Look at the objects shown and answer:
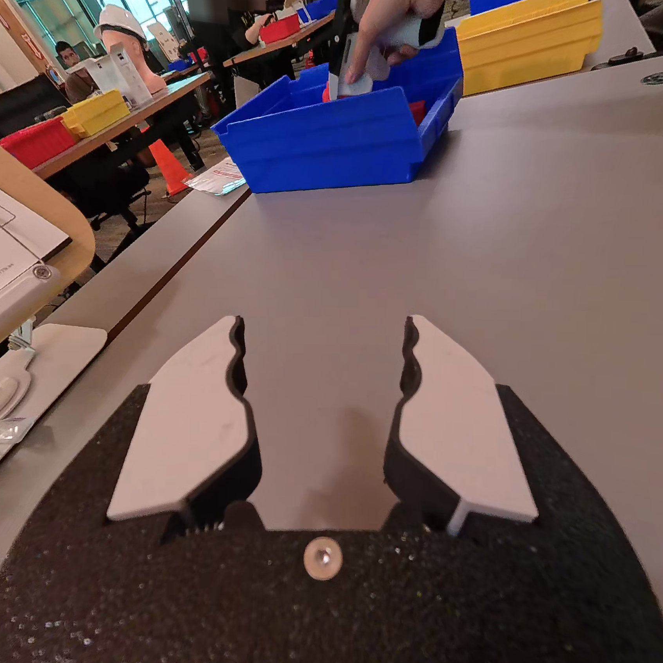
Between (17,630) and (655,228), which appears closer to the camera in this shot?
(17,630)

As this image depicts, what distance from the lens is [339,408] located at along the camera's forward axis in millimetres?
216

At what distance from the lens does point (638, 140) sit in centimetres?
32.7

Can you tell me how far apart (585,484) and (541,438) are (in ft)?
0.039

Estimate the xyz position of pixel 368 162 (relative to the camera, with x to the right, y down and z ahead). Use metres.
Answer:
(0.044, -0.208, 0.398)

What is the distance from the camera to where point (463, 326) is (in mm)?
235

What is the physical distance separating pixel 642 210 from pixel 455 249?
0.468 feet

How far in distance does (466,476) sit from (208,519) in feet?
0.179

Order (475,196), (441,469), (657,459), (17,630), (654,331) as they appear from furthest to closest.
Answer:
(475,196)
(654,331)
(657,459)
(441,469)
(17,630)

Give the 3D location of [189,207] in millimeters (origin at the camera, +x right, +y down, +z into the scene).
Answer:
(-257, -221, 570)

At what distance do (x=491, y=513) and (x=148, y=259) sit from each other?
53.3cm

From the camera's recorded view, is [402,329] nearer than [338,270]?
Yes

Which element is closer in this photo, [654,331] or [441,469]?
[441,469]

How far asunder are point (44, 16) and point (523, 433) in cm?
845.7

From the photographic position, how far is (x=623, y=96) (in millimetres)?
394

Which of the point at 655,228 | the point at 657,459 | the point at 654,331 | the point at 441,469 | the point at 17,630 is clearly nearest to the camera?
the point at 17,630

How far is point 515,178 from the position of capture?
1.122 ft

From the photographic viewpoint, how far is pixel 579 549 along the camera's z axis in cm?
5.3

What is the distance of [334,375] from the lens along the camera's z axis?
0.237m

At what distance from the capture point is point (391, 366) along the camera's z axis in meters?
0.228

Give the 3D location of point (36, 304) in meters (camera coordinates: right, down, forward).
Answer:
(-0.248, -0.022, 0.259)

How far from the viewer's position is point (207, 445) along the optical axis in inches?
2.73
